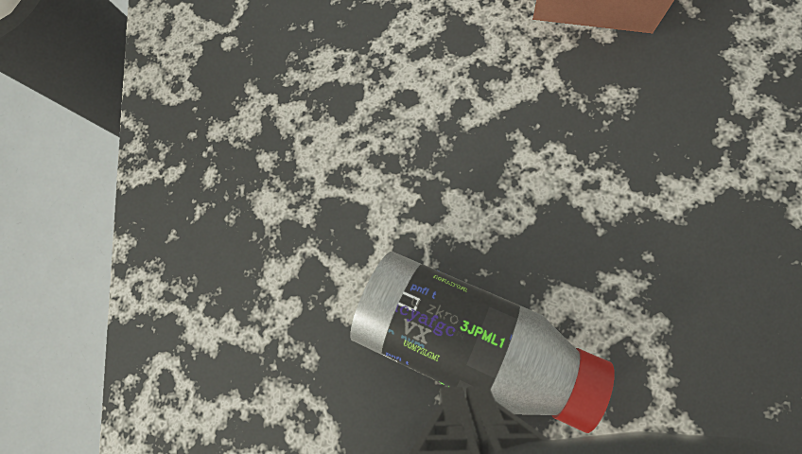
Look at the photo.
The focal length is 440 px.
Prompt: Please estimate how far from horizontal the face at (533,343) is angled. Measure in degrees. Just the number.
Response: 23

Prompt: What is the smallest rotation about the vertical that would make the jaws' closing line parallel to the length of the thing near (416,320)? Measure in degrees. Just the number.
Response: 25

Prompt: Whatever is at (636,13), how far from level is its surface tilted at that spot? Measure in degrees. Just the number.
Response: 90

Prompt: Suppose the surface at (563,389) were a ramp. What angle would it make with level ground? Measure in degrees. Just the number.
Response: 25

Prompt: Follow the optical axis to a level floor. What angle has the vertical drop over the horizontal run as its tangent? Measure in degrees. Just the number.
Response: 75

